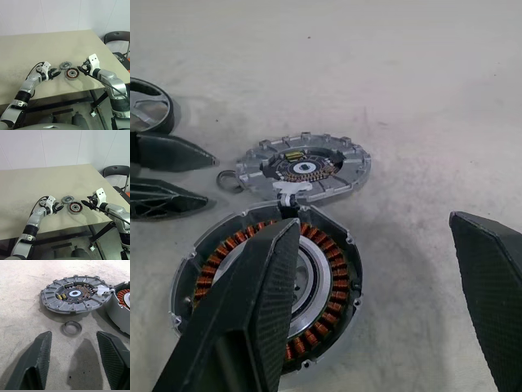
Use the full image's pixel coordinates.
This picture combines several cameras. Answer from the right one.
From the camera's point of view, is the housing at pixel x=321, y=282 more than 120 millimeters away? Yes
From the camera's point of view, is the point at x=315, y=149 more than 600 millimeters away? No
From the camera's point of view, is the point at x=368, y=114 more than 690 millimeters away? No
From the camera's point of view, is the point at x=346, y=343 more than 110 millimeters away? Yes
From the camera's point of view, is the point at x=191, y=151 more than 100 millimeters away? Yes
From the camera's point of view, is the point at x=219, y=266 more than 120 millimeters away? Yes
